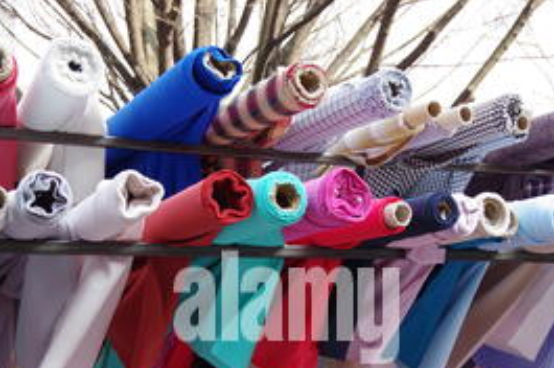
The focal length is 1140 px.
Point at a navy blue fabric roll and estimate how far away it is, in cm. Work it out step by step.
Location: (174, 118)
Edges: (111, 176), (222, 51)
Size in the image = √((222 - 111)² + (176 - 51)²) = 167 px
Actual size ≈ 35.4 cm
Depth = focal length · actual size / size in the image = 1140 · 35.4 / 167 = 241.7 cm
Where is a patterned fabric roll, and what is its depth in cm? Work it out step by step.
Location: (452, 151)
Edges: (375, 193), (525, 111)
Size in the image = √((525 - 375)² + (193 - 111)²) = 171 px
Actual size ≈ 39.9 cm
Depth = focal length · actual size / size in the image = 1140 · 39.9 / 171 = 266.0 cm
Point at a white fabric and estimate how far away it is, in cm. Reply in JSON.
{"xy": [86, 295], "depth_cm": 235.1}
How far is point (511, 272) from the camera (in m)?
2.809
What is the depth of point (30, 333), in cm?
249.1
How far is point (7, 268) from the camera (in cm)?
251.8
